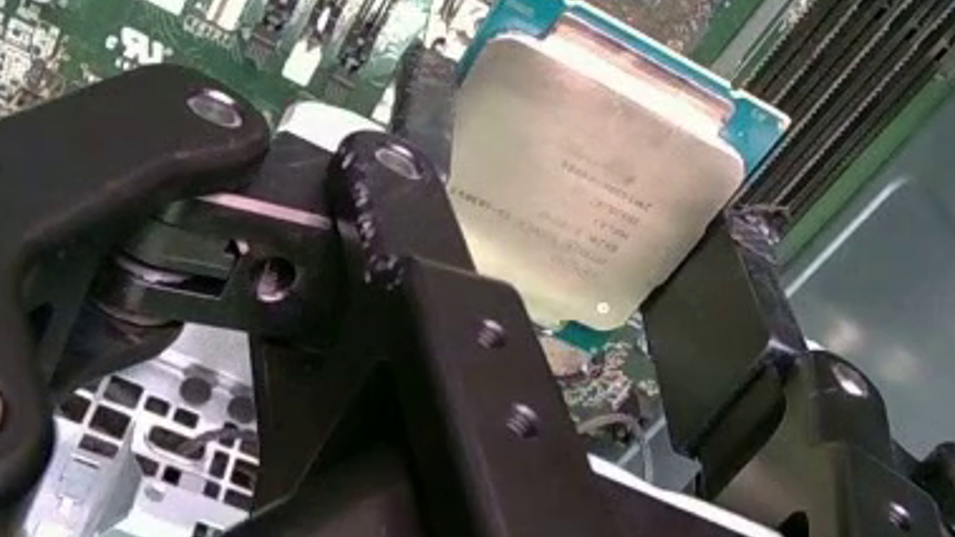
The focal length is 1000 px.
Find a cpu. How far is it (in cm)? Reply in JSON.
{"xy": [595, 175], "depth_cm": 14.4}
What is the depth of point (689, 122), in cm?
14.0
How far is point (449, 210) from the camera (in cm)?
10.7
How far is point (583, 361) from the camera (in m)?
0.304
